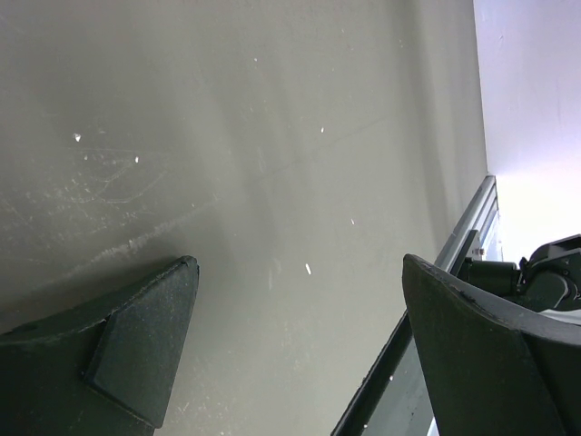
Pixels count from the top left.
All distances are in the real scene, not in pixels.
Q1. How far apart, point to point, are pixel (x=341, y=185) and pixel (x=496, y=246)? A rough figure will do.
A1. 589 millimeters

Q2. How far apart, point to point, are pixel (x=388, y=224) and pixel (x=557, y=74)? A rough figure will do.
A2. 485 millimeters

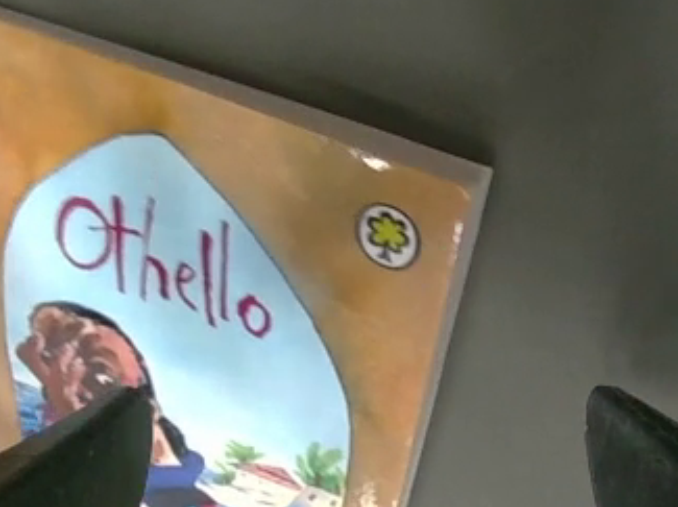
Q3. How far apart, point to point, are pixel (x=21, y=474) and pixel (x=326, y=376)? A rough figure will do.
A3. 90 millimeters

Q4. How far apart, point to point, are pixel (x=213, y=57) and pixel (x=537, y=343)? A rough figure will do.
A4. 83 millimeters

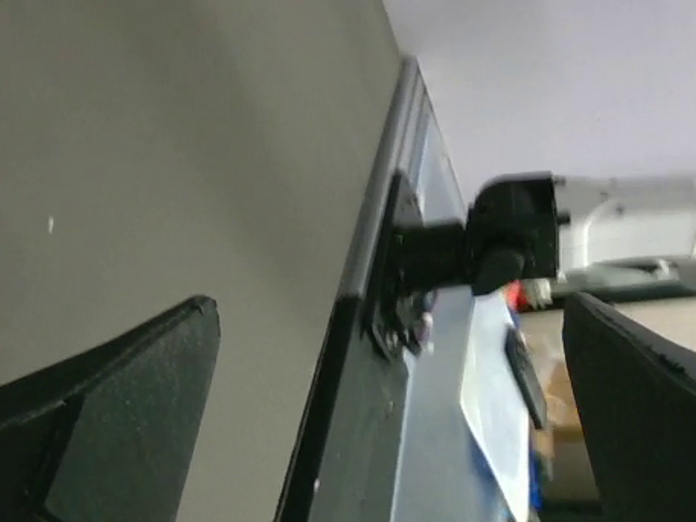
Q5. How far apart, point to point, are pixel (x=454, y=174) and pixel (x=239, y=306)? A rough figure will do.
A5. 595 millimeters

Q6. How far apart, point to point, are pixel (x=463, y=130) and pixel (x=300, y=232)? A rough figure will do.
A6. 473 millimeters

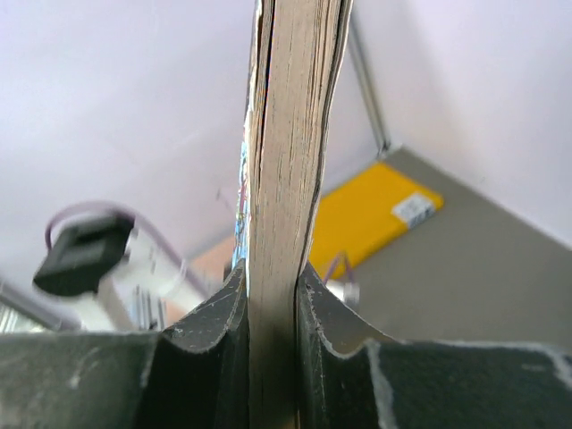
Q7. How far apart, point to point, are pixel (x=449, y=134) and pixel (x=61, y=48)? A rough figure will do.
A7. 760 millimeters

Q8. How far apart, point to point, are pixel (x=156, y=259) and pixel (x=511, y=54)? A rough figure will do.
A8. 564 millimeters

